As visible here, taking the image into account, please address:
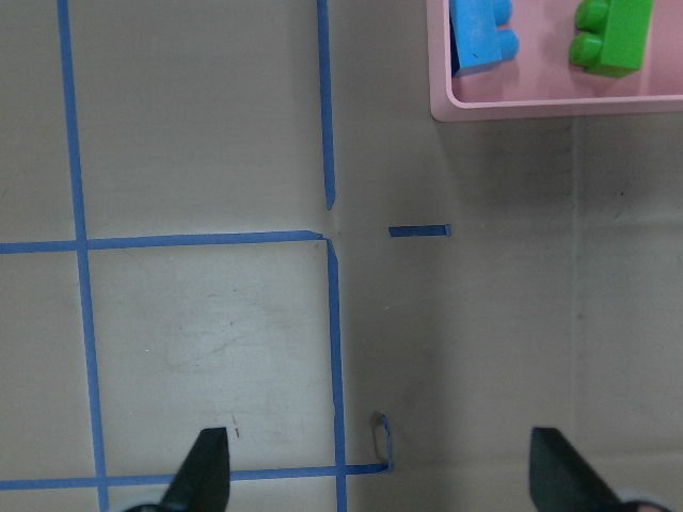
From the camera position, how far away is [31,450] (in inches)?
19.27

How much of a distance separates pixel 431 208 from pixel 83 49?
0.358m

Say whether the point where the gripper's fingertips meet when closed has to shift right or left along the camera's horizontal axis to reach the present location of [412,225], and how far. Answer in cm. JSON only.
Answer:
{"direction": "right", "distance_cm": 5.4}

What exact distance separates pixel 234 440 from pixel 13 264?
10.76 inches

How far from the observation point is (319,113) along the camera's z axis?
469mm

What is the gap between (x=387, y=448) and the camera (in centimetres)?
49.7

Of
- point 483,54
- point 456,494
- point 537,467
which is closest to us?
point 537,467

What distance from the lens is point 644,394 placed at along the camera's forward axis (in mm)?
498

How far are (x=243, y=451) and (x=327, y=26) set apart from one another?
420 millimetres

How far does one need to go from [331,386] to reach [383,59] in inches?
12.59

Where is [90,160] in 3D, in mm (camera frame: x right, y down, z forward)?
(-240, -92, 468)

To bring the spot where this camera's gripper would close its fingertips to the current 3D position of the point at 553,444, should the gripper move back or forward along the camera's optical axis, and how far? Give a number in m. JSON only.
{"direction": "back", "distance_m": 0.028}

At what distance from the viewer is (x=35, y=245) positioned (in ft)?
1.552

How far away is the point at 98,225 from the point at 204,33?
0.679 feet

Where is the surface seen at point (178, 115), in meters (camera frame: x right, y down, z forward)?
(-0.156, -0.134, 0.466)

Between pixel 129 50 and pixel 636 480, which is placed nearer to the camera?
pixel 129 50

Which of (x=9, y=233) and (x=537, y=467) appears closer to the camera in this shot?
(x=537, y=467)

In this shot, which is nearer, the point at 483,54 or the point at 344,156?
the point at 483,54

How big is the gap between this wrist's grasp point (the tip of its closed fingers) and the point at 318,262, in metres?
0.327

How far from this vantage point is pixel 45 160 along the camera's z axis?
1.531ft

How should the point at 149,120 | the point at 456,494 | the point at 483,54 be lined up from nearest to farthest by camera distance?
the point at 483,54, the point at 149,120, the point at 456,494

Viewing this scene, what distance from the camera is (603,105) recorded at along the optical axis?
0.401m

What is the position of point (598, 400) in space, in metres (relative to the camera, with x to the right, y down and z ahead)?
(0.256, 0.144, 0.498)

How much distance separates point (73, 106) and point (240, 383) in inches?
12.12

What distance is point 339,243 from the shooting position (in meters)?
0.479

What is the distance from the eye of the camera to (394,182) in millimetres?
475

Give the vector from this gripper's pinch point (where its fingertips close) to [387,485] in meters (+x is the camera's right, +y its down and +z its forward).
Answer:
(0.032, 0.173, 0.340)
